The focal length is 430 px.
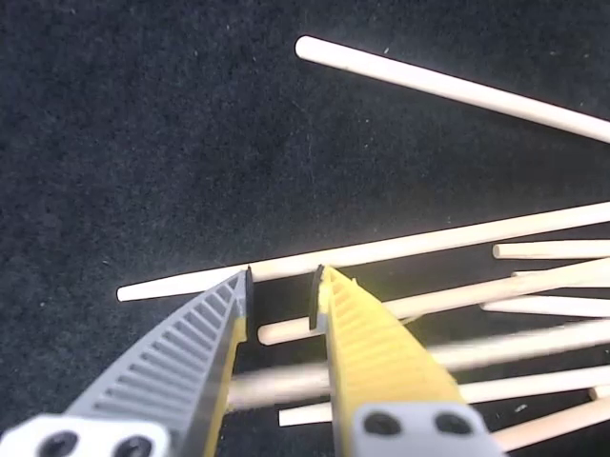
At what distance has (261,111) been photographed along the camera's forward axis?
0.131m

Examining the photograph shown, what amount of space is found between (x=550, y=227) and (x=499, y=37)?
2.36 inches

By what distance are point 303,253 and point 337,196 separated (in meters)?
0.020

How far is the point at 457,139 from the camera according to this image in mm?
133

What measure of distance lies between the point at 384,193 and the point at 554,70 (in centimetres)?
6.5

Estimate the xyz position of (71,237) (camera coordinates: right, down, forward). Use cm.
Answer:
(-6.7, 0.4, 13.0)

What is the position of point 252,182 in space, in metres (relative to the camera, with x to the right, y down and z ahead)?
(-0.013, -0.012, 0.131)

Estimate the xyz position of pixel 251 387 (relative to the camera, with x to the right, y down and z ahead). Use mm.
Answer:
(-13, 51, 134)

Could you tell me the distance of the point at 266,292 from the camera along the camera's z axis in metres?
0.134

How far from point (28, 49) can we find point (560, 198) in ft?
0.549

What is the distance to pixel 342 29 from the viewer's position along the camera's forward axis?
0.431 feet

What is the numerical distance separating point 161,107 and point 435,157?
0.276 feet

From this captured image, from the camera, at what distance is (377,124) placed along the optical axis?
5.21 inches

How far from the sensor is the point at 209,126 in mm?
130

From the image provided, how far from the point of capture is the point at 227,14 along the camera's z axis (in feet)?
0.426

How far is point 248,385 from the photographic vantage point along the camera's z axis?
0.134m

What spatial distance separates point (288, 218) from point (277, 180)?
1.2 cm

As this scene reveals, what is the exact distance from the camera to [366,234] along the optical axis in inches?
5.24
